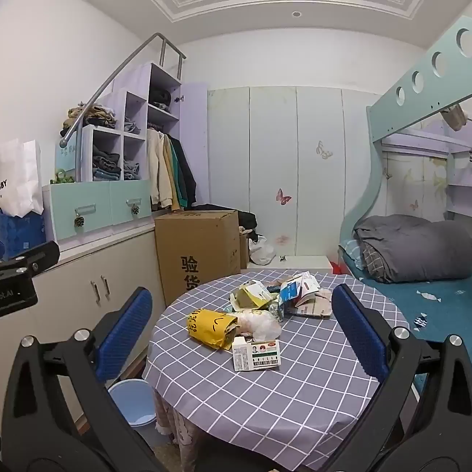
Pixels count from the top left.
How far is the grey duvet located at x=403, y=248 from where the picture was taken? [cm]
105.0 cm
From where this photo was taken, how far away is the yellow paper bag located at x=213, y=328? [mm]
351 mm
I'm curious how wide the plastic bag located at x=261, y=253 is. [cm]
23.5 cm
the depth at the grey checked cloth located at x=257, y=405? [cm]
22.8 cm
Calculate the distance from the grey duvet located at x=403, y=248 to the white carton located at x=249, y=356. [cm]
118.6 cm
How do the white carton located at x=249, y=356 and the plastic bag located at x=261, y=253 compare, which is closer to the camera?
the white carton
